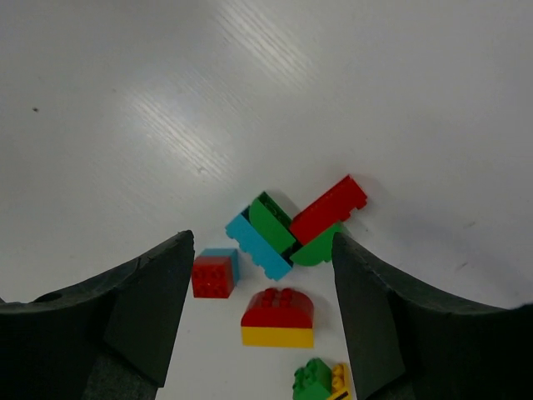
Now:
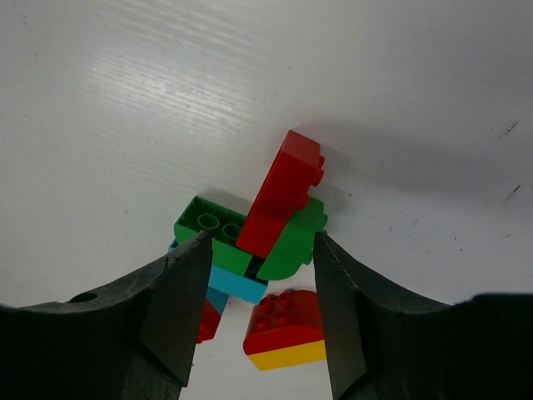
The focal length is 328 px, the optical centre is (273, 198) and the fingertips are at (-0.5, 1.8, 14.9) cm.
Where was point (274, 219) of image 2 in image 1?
[322, 220]
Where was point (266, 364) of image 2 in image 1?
[252, 340]
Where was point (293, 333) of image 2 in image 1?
[287, 318]
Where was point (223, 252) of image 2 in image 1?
[275, 231]
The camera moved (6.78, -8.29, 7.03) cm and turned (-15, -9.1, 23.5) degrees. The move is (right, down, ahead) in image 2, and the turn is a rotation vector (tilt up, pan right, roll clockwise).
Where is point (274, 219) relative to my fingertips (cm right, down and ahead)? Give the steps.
Same point in image 1: (322, 220)
Lens distortion: small
Without the rotation = (322, 220) rotated by (15, 9.1, -23.5) degrees = (365, 101)
Parallax in y = 101 - 219 = -118 px
Pixels from centre = 101 - 198 = -97 px
Depth = (focal length · move down - pixels from centre · move ahead) / parallax = (328 · (-8.29) - (-97) · 7.03) / (-118) = (-2719.12 - (-681.91)) / (-118) = -2037.21 / (-118) = 17.3 cm
Right of the camera = (x - centre x) · depth / focal length = (274 - 273) · 17.3 / 328 = 0.1 cm
Down from the camera = (y - centre y) · depth / focal length = (219 - 198) · 17.3 / 328 = 1.1 cm
Offset = (right, down, depth) - fingertips = (0.1, 1.1, 17.3) - (-0.5, 1.8, 14.9) = (0.6, -0.7, 2.4) cm
Between the fingers? no
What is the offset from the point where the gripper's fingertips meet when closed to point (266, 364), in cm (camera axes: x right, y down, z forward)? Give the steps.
Same point in image 1: (252, 340)
Lens distortion: small
Without the rotation = (252, 340) rotated by (15, 9.1, -23.5) degrees = (341, 236)
Parallax in y = 236 - 364 = -128 px
Pixels from centre = 236 - 198 = 38 px
Depth = (focal length · move down - pixels from centre · move ahead) / parallax = (328 · (-8.29) - 38 · 7.03) / (-128) = (-2719.12 - 267.14) / (-128) = -2986.26 / (-128) = 23.3 cm
Right of the camera ≈ -0.5 cm
Down from the camera ≈ 11.9 cm
Offset = (right, down, depth) - fingertips = (-0.5, 11.9, 23.3) - (-0.5, 1.8, 14.9) = (0.0, 10.1, 8.4) cm
Between the fingers? no
